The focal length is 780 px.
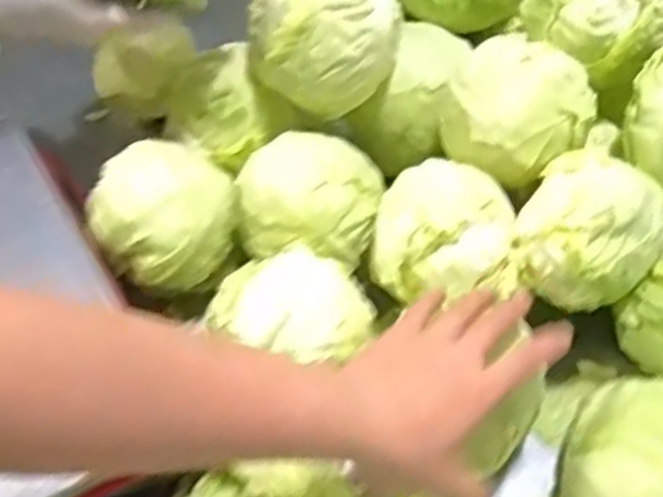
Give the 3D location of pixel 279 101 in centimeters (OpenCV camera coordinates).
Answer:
(-4.2, -12.0, 63.6)

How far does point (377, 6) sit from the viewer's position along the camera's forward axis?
0.580 metres

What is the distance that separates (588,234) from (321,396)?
236 mm

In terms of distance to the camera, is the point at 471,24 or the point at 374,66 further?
the point at 471,24

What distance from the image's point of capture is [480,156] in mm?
578

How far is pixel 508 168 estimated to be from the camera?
575mm

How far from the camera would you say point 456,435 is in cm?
42.5

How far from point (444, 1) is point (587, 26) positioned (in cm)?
12.4

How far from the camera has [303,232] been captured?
0.577 m

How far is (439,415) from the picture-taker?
0.427m

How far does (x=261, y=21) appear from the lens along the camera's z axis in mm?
589

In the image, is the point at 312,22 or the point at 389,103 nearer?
the point at 312,22

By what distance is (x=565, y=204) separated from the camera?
1.738 ft

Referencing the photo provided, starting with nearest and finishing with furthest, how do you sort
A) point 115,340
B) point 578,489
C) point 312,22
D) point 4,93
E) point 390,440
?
point 115,340
point 390,440
point 578,489
point 312,22
point 4,93

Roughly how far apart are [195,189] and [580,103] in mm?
285

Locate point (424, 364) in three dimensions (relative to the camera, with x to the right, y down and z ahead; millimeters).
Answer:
(53, 66, 449)

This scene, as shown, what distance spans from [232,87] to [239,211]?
106 mm

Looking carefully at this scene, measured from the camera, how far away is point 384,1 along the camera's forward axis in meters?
0.584

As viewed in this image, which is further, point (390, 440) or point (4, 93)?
point (4, 93)

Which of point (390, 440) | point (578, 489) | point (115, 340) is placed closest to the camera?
point (115, 340)

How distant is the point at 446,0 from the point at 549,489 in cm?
39.3

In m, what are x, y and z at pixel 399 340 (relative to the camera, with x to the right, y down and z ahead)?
(0.040, 0.055, 0.465)

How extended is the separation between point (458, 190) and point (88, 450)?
1.164 feet
